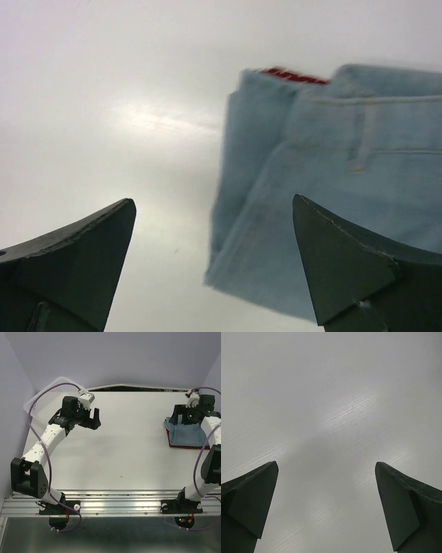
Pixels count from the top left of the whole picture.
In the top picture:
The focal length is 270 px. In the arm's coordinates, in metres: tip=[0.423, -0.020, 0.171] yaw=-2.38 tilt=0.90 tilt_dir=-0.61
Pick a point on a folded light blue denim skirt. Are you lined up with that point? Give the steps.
Folded light blue denim skirt: pixel (332, 173)
Spot straight below the gripper: (245, 188)
Offset right in the picture: about 0.080 m
Offset up in the picture: about 0.014 m
Picture right, in the arm's axes = (cos(yaw), sin(yaw)) = (cos(-2.38), sin(-2.38)) = (-0.724, -0.690)
Picture up, in the arm's axes = (-sin(yaw), cos(yaw)) = (0.690, -0.724)
Move = offset right * picture right + offset up * picture up = 0.080 * (-0.724, -0.690) + 0.014 * (0.690, -0.724) = (-0.048, -0.065) m
Target = tip + move = (0.423, -0.020) + (-0.048, -0.065) = (0.375, -0.085) m
Length of the move = sqrt((-0.048)^2 + (-0.065)^2) = 0.081 m
Lined up (within 0.02 m)? 0.081 >= 0.02, so no
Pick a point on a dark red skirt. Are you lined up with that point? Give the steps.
Dark red skirt: pixel (293, 73)
Spot straight below the gripper: (245, 188)
Offset right in the picture: about 0.047 m
Offset up in the picture: about 0.114 m
Picture right, in the arm's axes = (cos(yaw), sin(yaw)) = (cos(-2.38), sin(-2.38)) = (-0.724, -0.690)
Picture up, in the arm's axes = (-sin(yaw), cos(yaw)) = (0.690, -0.724)
Move = offset right * picture right + offset up * picture up = 0.047 * (-0.724, -0.690) + 0.114 * (0.690, -0.724) = (0.045, -0.115) m
Target = tip + move = (0.423, -0.020) + (0.045, -0.115) = (0.468, -0.135) m
Length of the move = sqrt(0.045^2 + (-0.115)^2) = 0.123 m
Lined up (within 0.02 m)? 0.123 >= 0.02, so no
